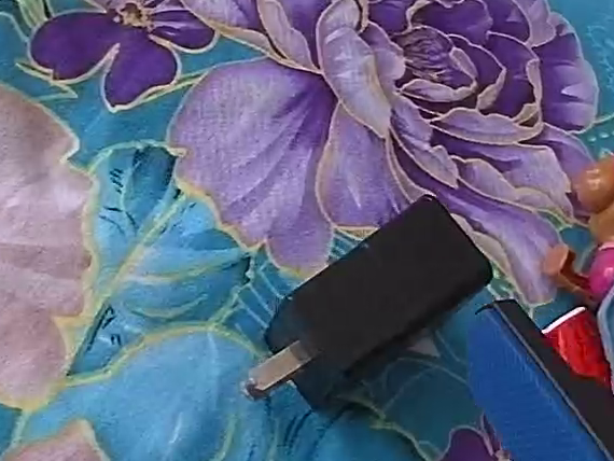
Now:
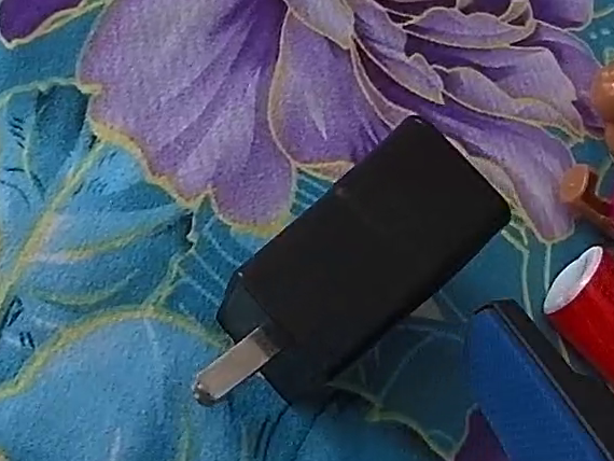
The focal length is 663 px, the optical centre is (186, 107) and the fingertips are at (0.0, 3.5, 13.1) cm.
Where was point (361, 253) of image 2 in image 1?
[378, 292]
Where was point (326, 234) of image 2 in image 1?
[352, 275]
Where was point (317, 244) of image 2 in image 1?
[344, 282]
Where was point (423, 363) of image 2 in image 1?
[420, 388]
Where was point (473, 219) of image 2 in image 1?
[465, 275]
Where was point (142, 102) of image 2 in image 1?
[218, 167]
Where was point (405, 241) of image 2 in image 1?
[411, 286]
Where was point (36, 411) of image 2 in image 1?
[118, 394]
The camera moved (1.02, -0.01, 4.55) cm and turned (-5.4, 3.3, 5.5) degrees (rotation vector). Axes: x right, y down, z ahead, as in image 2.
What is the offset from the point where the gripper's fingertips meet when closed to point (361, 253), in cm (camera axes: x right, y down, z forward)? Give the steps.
Match in image 1: (378, 292)
Lens distortion: too large to triangulate
Depth by eye ≈ 11.4 cm
Right of the camera = (x - centre x) × depth / focal length = (361 - 186) × 11.4 / 663 = 3.0 cm
Down from the camera = (y - centre y) × depth / focal length = (253 - 107) × 11.4 / 663 = 2.5 cm
Offset = (right, down, depth) - fingertips = (3.0, 2.5, 11.4) - (0.0, 3.5, 13.1) = (3.0, -1.0, -1.7) cm
Between the fingers? maybe
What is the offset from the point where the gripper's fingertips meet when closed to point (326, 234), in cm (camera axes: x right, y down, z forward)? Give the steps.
Match in image 1: (352, 275)
Lens distortion: too large to triangulate
Depth by eye ≈ 11.6 cm
Right of the camera = (x - centre x) × depth / focal length = (326 - 186) × 11.6 / 663 = 2.4 cm
Down from the camera = (y - centre y) × depth / focal length = (234 - 107) × 11.6 / 663 = 2.2 cm
Offset = (right, down, depth) - fingertips = (2.4, 2.2, 11.6) - (0.0, 3.5, 13.1) = (2.4, -1.3, -1.5) cm
Between the fingers? maybe
